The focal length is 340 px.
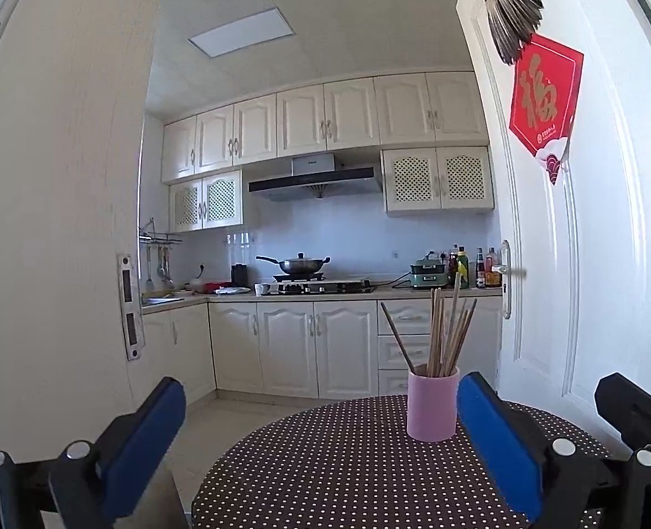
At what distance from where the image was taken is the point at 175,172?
8.114 ft

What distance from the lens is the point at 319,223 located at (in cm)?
250.2

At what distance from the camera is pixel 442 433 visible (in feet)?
1.384

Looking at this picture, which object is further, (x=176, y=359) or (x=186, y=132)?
(x=186, y=132)

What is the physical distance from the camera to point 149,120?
2.330 meters

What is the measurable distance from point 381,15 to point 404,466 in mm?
1890

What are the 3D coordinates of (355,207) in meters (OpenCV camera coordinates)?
(0.214, -0.409, 2.429)

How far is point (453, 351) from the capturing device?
426mm

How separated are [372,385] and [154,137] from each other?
2.466 metres

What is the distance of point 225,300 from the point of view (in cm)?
218.5

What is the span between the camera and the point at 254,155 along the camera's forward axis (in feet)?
7.473

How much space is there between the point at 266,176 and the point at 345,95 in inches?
32.91

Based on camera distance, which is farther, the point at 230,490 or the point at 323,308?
the point at 323,308

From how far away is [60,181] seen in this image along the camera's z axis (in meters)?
0.264

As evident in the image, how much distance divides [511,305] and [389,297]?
3.424ft

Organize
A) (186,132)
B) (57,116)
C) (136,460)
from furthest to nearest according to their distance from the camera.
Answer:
(186,132), (57,116), (136,460)

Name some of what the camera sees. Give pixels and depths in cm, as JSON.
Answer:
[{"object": "dark polka-dot cloth", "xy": [347, 520], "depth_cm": 27.1}, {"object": "white door", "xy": [590, 271], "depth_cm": 50.1}, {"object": "red paper charm", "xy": [543, 105], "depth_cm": 58.2}, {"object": "wok", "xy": [300, 264], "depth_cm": 227.5}, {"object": "pink cup", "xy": [431, 405], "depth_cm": 42.4}]

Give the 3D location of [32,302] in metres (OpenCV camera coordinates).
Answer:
(-0.270, 0.031, 0.228)
